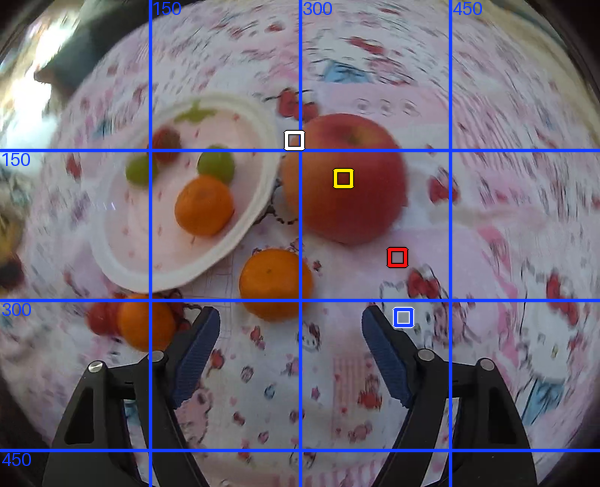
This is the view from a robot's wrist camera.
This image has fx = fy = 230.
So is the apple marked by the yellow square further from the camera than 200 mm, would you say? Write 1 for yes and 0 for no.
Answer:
0
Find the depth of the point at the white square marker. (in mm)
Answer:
~125 mm
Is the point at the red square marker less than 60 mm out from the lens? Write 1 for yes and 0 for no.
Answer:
0
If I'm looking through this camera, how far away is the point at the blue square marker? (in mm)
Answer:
~123 mm
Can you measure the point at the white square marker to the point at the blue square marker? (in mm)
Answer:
~123 mm
